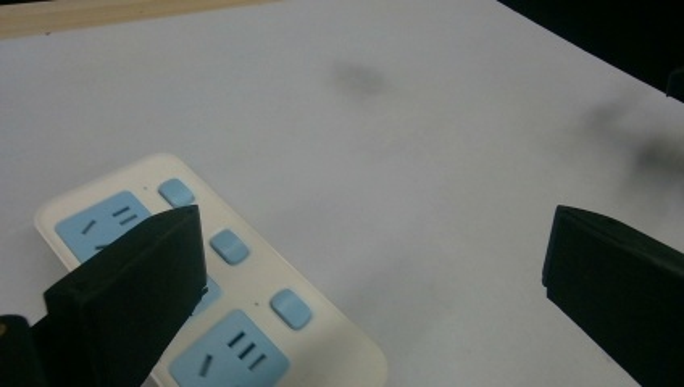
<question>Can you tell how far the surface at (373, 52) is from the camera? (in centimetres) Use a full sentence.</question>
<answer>By my estimate, the surface at (373, 52) is 37.2 centimetres from the camera.</answer>
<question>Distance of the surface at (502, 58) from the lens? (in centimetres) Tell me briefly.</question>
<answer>The surface at (502, 58) is at a depth of 42.9 centimetres.</answer>
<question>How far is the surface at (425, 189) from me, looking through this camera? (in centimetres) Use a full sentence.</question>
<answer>In this image, the depth of the surface at (425, 189) is roughly 26.3 centimetres.</answer>
